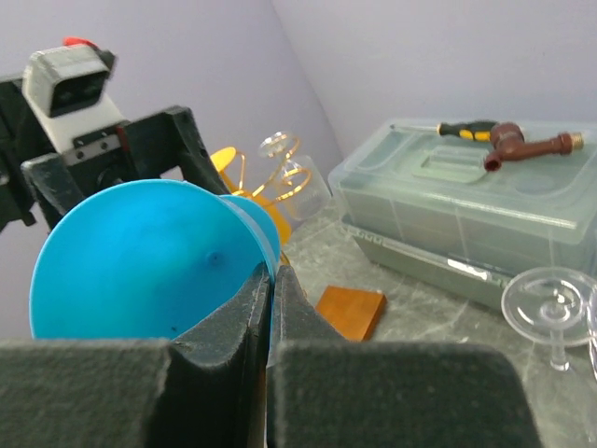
What's nearer the camera in this picture, the point at [583, 103] or the point at [354, 163]?
point at [583, 103]

Give me the direct distance from the point at [583, 103] to the point at [441, 245]. Measure in cm.
26.1

Which sits closer to the camera, the point at [530, 72] or the point at [142, 370], in this frame?
point at [142, 370]

For this image, determine the depth of the point at [441, 245]. Measure in cm.
57.6

How much distance separates the camera from the point at [331, 106]? Measure in cm.
96.7

